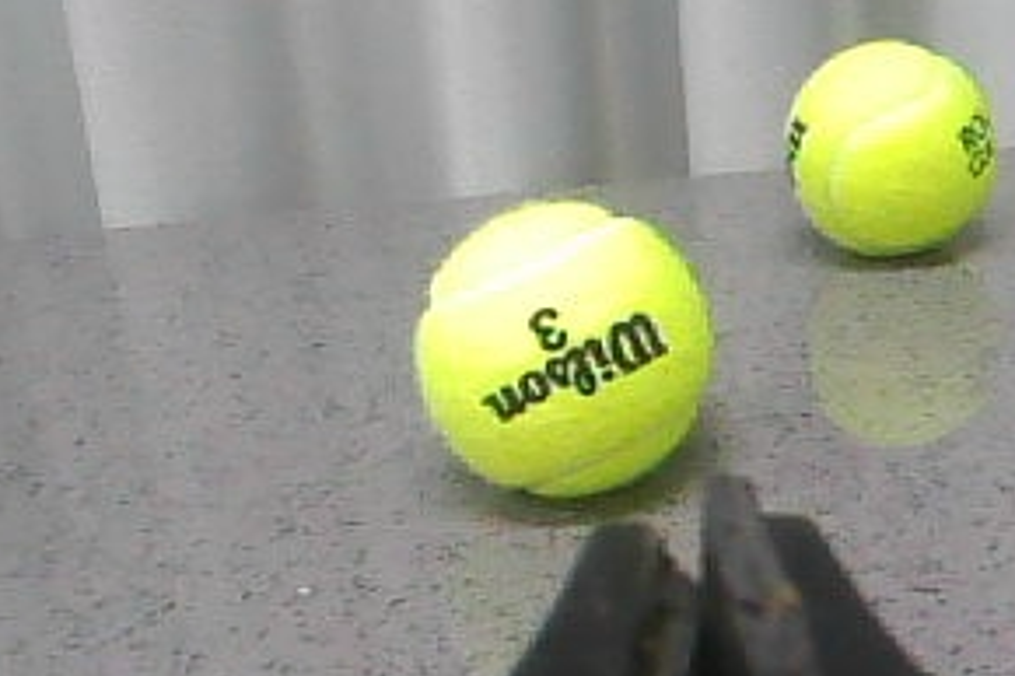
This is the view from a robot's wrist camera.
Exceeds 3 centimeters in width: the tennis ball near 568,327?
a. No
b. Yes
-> b.
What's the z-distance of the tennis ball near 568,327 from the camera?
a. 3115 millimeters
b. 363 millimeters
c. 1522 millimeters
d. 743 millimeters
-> b.
